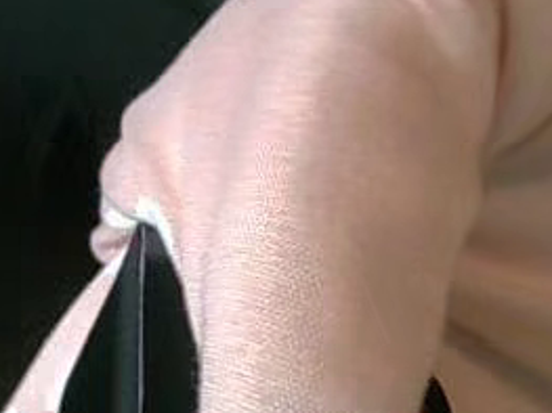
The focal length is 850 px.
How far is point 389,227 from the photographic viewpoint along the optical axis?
7.9 centimetres

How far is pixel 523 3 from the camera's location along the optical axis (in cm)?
9.6

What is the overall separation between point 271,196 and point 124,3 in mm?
774

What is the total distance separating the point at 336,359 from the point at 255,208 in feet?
0.045

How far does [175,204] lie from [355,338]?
0.072 feet

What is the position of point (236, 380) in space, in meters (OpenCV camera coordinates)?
(-0.003, 0.014, 0.070)

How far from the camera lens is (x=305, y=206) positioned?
7.5cm

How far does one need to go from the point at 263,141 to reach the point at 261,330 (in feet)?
0.052

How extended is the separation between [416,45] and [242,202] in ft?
0.088

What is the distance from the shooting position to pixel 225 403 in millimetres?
69

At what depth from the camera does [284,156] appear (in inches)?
2.96

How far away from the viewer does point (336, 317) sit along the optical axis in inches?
2.89

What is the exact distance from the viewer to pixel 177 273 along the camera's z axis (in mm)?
78

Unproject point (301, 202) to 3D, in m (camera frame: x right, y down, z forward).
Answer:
(0.002, 0.000, 0.075)

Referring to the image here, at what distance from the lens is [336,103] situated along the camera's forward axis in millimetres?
83

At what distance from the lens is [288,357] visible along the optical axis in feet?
0.230

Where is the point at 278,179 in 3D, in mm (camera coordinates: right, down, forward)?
(0, -2, 74)
